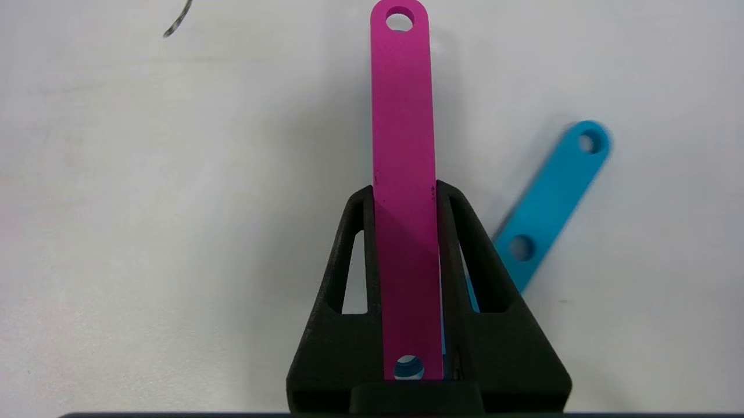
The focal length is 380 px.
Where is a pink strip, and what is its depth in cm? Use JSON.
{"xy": [403, 116], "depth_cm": 12.9}
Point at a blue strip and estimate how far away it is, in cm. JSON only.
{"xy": [551, 197], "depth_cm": 13.9}
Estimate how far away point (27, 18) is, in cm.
13.8
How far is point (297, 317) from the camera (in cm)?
13.2
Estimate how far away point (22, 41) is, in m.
0.136
